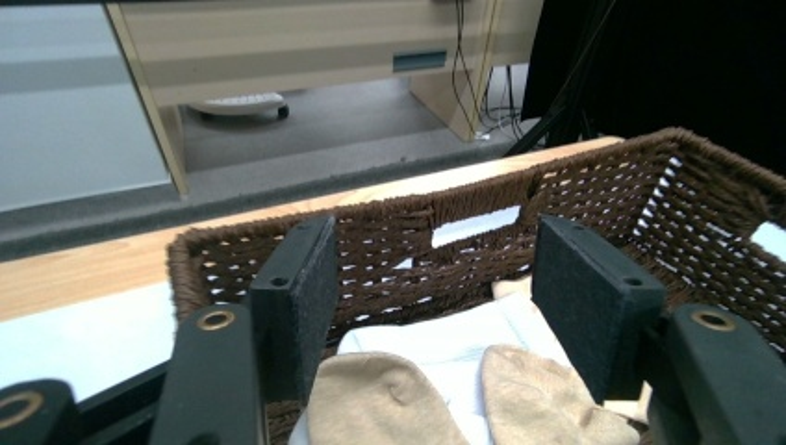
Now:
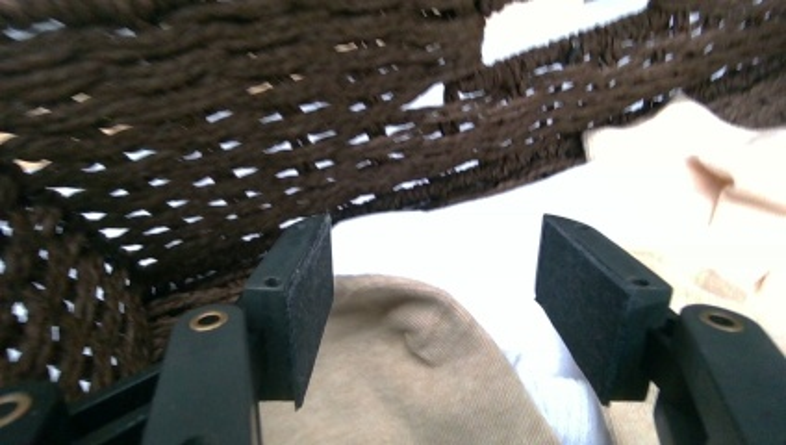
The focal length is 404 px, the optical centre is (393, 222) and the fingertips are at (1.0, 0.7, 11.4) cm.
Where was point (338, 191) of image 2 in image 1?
[350, 312]
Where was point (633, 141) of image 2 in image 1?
[521, 288]
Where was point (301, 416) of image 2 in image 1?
[333, 434]
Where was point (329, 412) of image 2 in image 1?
[348, 431]
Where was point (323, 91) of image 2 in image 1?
[354, 260]
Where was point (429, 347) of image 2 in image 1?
[403, 394]
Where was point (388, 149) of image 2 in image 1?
[382, 289]
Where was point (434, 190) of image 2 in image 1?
[405, 313]
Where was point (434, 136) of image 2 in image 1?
[406, 283]
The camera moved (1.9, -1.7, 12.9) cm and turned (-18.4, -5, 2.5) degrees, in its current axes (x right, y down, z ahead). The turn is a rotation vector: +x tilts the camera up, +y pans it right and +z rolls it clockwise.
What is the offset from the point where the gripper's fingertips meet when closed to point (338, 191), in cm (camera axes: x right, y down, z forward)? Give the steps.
Same point in image 1: (350, 312)
Lens distortion: small
Corrected for the turn = (350, 312) rotated by (18.4, 5, -2.5) degrees = (387, 181)
Disparity in x = 387 - 338 = 49 px
Pixels from centre = 387 - 393 = -6 px
Depth = (focal length * move right - pixels from centre * move ahead) / disparity = (404 * 1.9 - (-6) * 12.9) / 49 = (767.6 - (-77.4)) / 49 = 845 / 49 = 17.2 cm
Right of the camera = (x - centre x) * depth / focal length = (338 - 393) * 17.2 / 404 = -2.3 cm
Down from the camera = (y - centre y) * depth / focal length = (191 - 222) * 17.2 / 404 = -1.3 cm
From the fingertips = (right, down, depth) - fingertips = (-2.3, -1.3, 17.2) - (1.0, 0.7, 11.4) = (-3.3, -2.0, 5.8) cm
Between the fingers? no
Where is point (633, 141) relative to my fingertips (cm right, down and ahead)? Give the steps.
Same point in image 1: (521, 288)
Lens distortion: small
Corrected for the turn = (521, 288) rotated by (18.4, 5, -2.5) degrees = (561, 150)
Disparity in x = 561 - 633 = -72 px
Pixels from centre = 561 - 393 = 168 px
Depth = (focal length * move right - pixels from centre * move ahead) / disparity = (404 * 1.9 - 168 * 12.9) / (-72) = (767.6 - 2167.2) / (-72) = -1399.6 / (-72) = 19.4 cm
Right of the camera = (x - centre x) * depth / focal length = (633 - 393) * 19.4 / 404 = 11.5 cm
Down from the camera = (y - centre y) * depth / focal length = (141 - 222) * 19.4 / 404 = -3.9 cm
From the fingertips = (right, down, depth) - fingertips = (11.5, -3.9, 19.4) - (1.0, 0.7, 11.4) = (10.5, -4.6, 8.0) cm
Between the fingers? no
